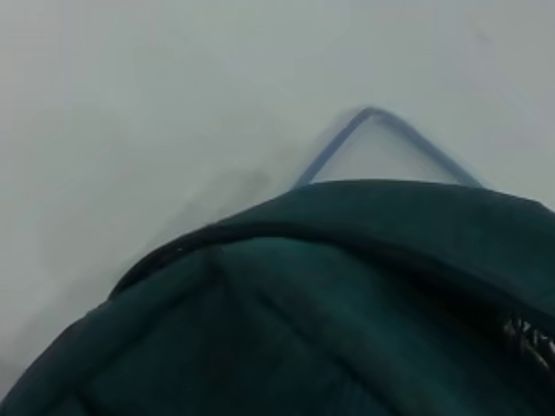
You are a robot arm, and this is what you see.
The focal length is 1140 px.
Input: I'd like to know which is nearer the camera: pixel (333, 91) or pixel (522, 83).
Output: pixel (333, 91)
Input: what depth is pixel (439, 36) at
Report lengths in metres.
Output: ~0.668 meters
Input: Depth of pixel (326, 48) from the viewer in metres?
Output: ~0.600 meters
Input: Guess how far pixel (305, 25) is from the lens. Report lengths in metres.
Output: ~0.603 meters
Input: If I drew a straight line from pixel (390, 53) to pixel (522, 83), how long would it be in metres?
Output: ~0.099 meters
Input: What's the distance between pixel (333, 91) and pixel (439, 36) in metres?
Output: ~0.117 meters
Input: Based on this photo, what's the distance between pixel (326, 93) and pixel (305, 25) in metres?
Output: ~0.049 meters
